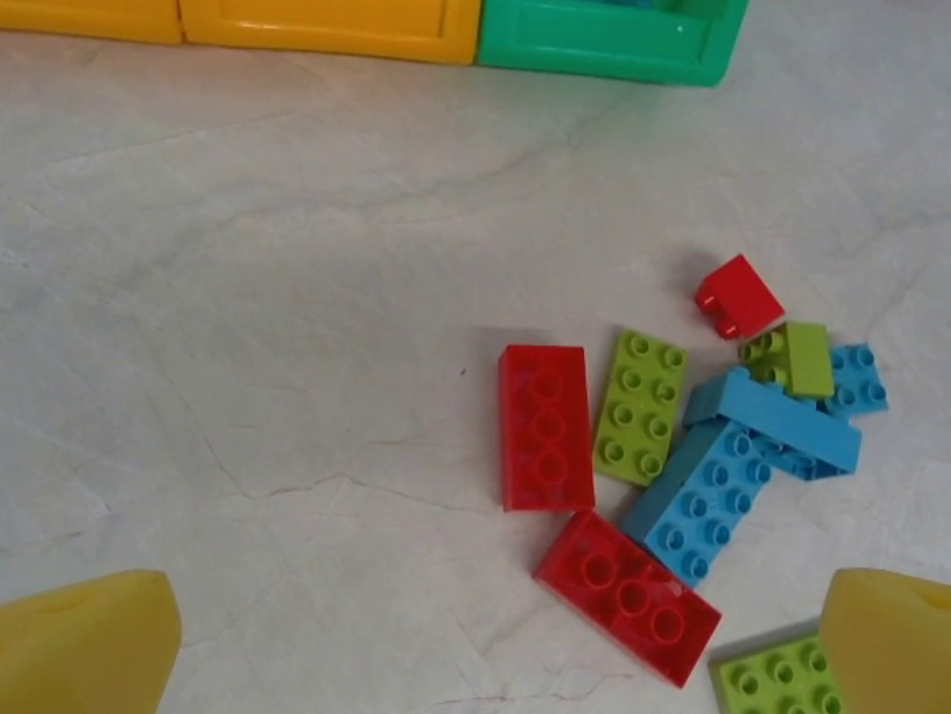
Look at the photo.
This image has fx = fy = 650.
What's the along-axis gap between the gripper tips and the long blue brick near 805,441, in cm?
14.9 cm
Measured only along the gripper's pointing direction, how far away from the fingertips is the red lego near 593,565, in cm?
11.4 cm
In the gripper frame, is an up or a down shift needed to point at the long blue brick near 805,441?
down
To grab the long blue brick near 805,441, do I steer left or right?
right
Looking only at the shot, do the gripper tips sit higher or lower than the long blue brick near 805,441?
lower
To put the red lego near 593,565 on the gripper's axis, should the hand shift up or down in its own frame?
down
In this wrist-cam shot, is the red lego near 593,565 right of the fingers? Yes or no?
yes
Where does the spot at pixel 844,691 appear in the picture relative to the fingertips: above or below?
below
